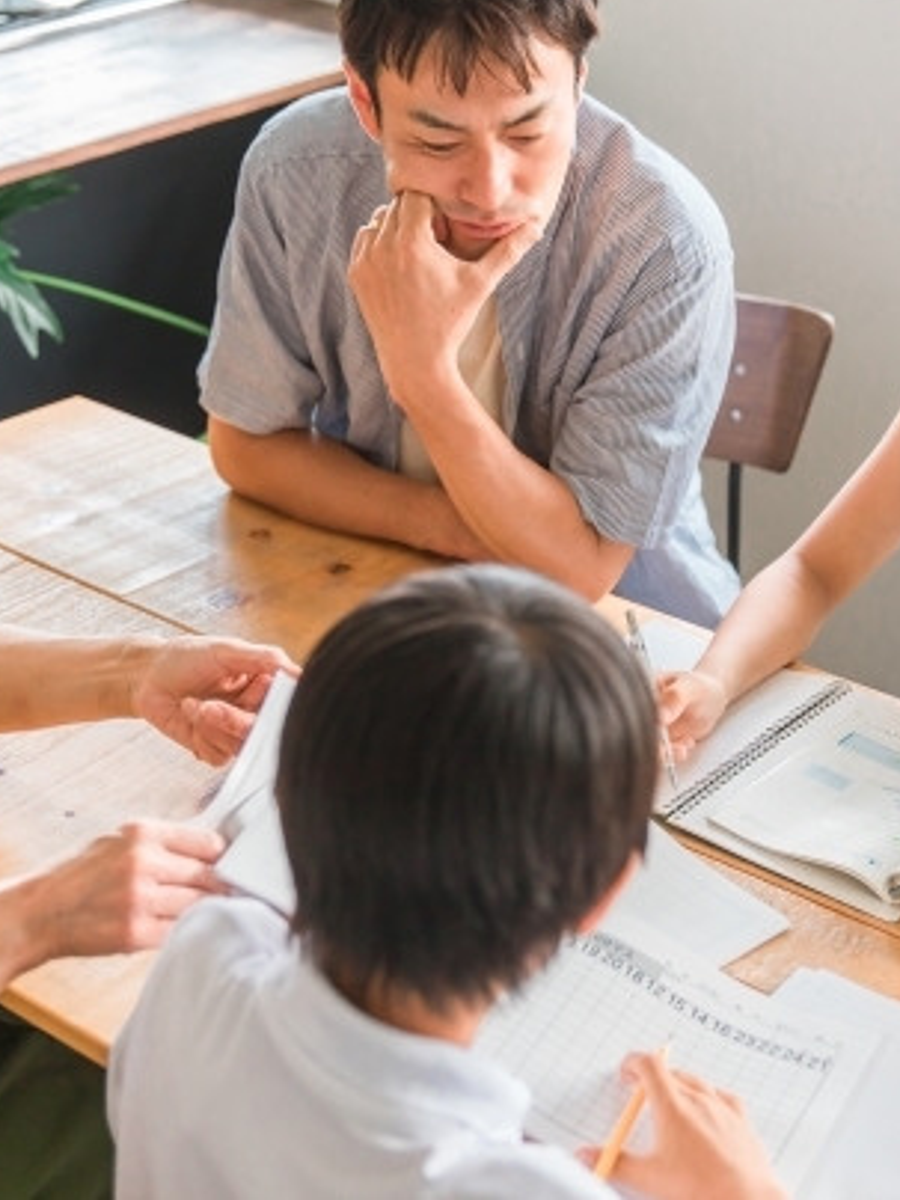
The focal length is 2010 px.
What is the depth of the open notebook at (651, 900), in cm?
134.0
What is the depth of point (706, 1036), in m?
1.205
